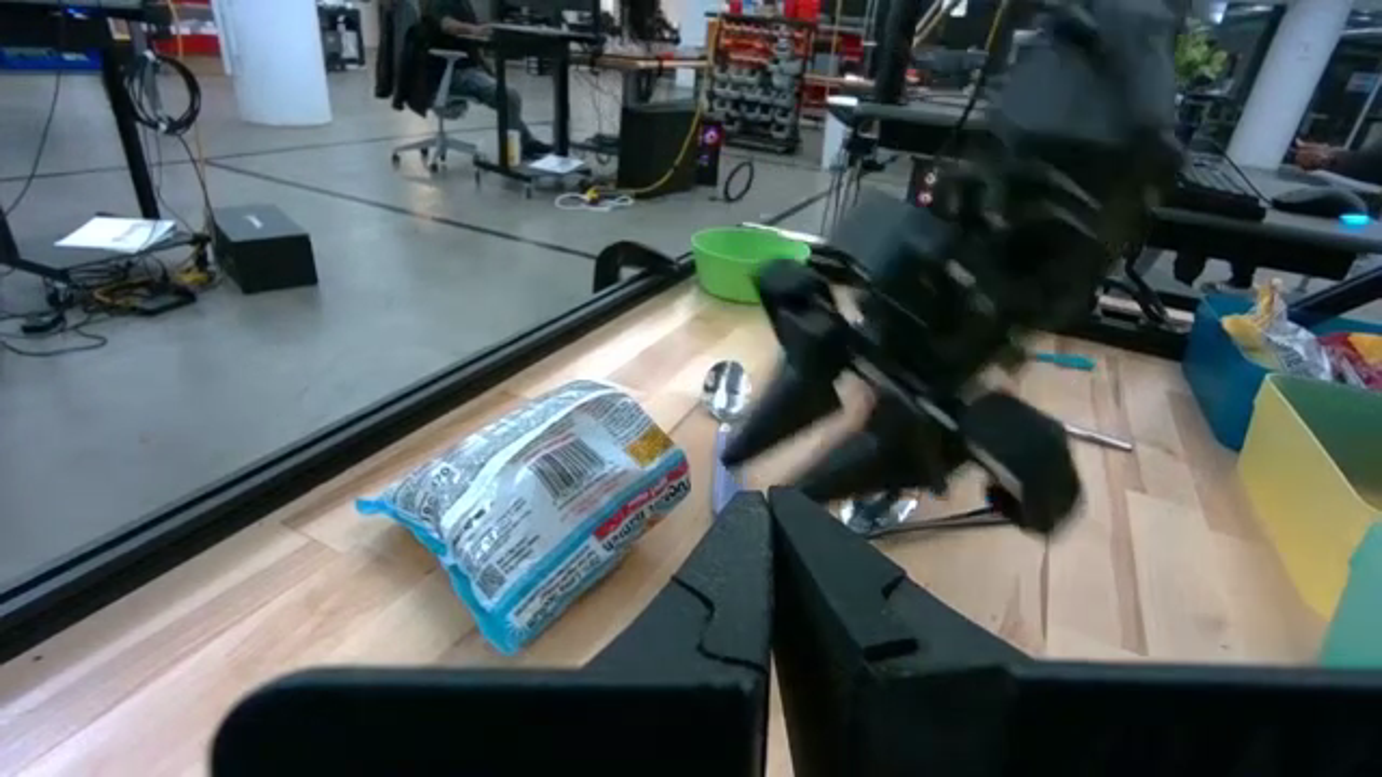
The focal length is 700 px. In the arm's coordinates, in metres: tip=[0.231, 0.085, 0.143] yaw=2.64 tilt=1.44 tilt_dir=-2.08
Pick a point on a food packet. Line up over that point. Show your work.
Food packet: pixel (547, 529)
Going straight down, the gripper lands: below the image
Offset right in the image ≈ -0.065 m
Offset up in the image ≈ 0.144 m
Image right, in the arm's axes = (cos(yaw), sin(yaw)) = (cos(2.64), sin(2.64)) = (-0.877, 0.481)
Image up, in the arm's axes = (-sin(yaw), cos(yaw)) = (-0.481, -0.877)
Move = offset right × image right + offset up × image up = -0.065 × (-0.877, 0.481) + 0.144 × (-0.481, -0.877) = (-0.012, -0.158) m
New position = tip + move = (0.231, 0.085) + (-0.012, -0.158) = (0.219, -0.073) m
Distance to move = √((-0.012)² + (-0.158)²) = 0.158 m
Already lined up (within 0.02 m)? 0.158 ≥ 0.02, so no
